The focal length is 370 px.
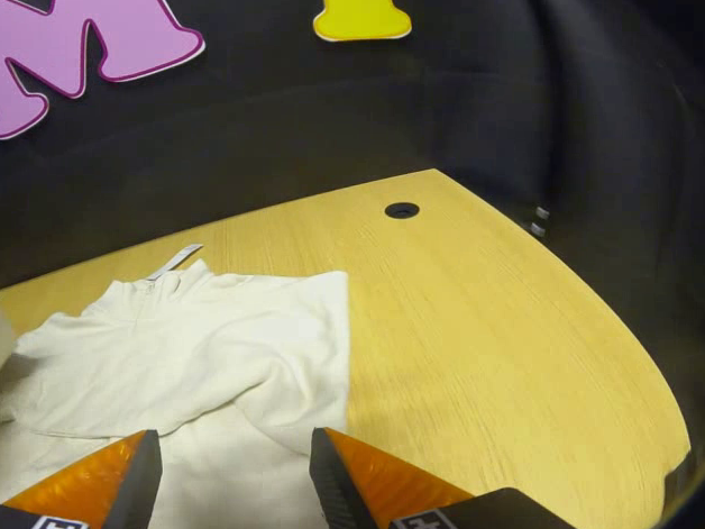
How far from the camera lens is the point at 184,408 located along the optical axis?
0.268 meters

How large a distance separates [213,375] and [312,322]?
0.115 m

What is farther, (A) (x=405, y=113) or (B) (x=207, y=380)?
(A) (x=405, y=113)

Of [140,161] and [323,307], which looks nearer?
[323,307]

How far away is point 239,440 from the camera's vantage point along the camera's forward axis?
0.256 meters

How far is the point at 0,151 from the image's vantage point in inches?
12.99

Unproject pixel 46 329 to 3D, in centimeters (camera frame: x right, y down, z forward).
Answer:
(-45.9, 11.4, 39.5)

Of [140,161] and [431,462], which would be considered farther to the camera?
[140,161]

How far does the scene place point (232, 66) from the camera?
1.365 ft

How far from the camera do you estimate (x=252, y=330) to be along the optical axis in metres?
0.351

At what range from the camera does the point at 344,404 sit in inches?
10.63

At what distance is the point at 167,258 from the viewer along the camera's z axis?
1.783ft

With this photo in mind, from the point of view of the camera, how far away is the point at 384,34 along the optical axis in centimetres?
45.2

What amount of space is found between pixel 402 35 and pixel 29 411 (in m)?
0.796

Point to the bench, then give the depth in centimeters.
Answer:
(519, 319), 34.5 centimeters

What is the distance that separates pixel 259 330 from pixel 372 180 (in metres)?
0.425

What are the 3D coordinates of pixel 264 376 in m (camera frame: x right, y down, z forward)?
(-0.073, 0.112, 0.295)

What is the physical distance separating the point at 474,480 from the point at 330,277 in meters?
0.284
